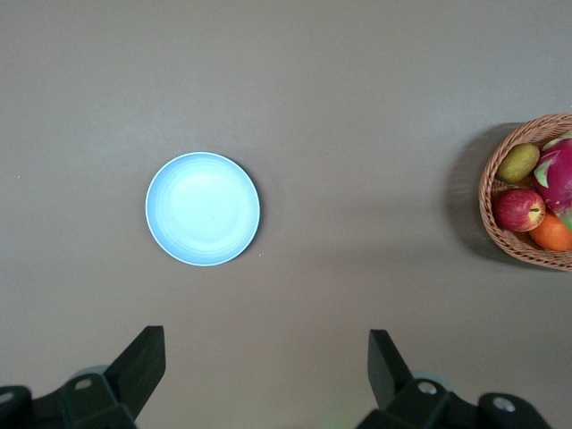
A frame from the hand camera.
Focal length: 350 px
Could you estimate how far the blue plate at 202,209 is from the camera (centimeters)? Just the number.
61.7
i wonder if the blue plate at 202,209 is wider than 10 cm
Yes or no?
yes
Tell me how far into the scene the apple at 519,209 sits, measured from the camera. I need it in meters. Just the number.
0.542
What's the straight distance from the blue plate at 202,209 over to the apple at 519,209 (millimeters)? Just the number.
524
